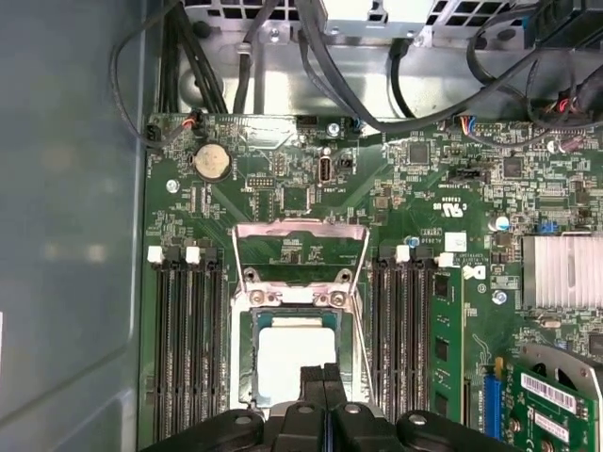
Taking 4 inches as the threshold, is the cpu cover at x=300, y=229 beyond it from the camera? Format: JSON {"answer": true}
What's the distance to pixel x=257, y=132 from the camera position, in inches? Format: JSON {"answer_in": 8.8}
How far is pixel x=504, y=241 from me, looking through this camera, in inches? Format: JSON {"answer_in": 8.6}
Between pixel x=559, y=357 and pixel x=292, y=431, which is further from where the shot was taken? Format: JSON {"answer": "pixel x=559, y=357"}
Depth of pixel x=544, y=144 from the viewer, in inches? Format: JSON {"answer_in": 9.0}
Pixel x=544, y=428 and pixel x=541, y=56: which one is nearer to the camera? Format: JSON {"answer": "pixel x=544, y=428"}
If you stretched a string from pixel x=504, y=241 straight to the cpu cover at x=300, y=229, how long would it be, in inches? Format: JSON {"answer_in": 4.8}
